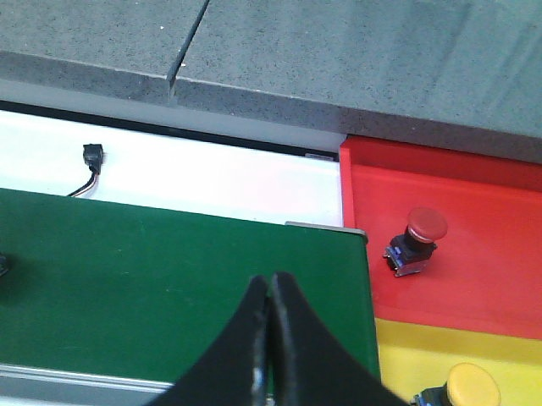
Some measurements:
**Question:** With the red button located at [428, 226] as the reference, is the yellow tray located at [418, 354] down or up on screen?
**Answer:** down

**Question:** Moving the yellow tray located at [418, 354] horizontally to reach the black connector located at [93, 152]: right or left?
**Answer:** left

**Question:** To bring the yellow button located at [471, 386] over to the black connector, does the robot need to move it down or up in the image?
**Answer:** up

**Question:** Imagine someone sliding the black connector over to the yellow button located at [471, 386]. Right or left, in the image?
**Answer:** right

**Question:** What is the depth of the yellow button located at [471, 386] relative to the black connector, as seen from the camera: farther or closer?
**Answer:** closer

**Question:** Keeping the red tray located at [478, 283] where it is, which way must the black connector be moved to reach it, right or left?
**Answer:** right

